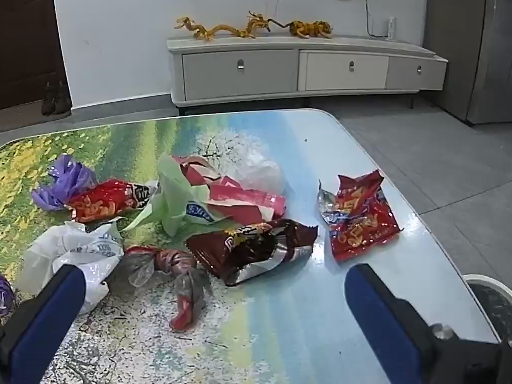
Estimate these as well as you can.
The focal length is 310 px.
(1) If the dark brown foil snack wrapper at pixel (238, 255) stays put and the red snack wrapper at pixel (109, 198) is nudged so they separate, which way is the red snack wrapper at pixel (109, 198) nudged, right or left, as the camera sees it?
Solution: left
(2) Nudging the red snack wrapper at pixel (109, 198) so it sits further from the image's vertical centre line means moving it which way, right or left?
Solution: left
